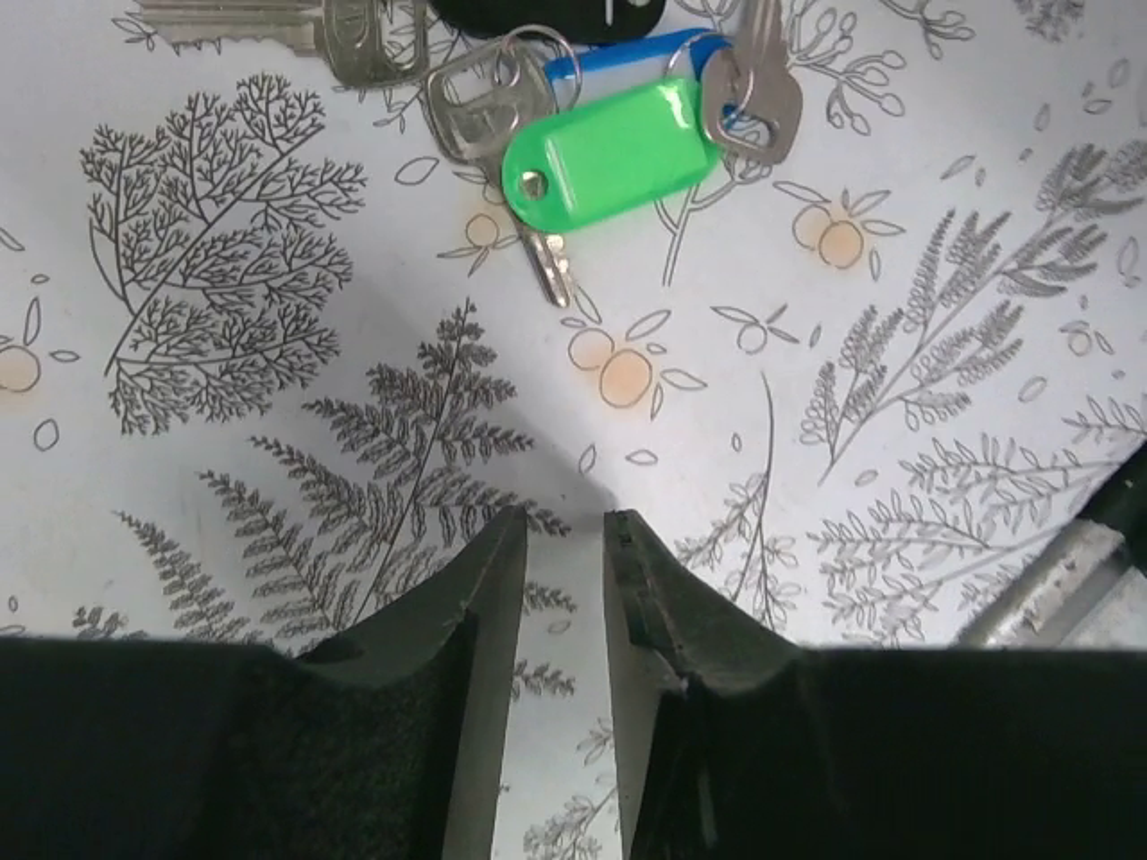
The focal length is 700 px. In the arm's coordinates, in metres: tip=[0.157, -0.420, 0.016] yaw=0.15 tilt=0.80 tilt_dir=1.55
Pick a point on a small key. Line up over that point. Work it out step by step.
Small key: at (755, 63)
Spot straight below the gripper: (556, 521)
Gap right in the picture ≈ 0.041 m
Gap up in the picture ≈ 0.099 m
Picture right, in the arm's axes = (cos(yaw), sin(yaw)) = (cos(0.15), sin(0.15)) = (0.989, 0.149)
Picture up, in the arm's axes = (-sin(yaw), cos(yaw)) = (-0.149, 0.989)
Move = gap right × picture right + gap up × picture up = 0.041 × (0.989, 0.149) + 0.099 × (-0.149, 0.989) = (0.026, 0.104) m
Goal = tip + move = (0.157, -0.420) + (0.026, 0.104) = (0.183, -0.316) m
Length of the move = √(0.026² + 0.104²) = 0.107 m
Lined up already (within 0.02 m)? 0.107 ≥ 0.02, so no
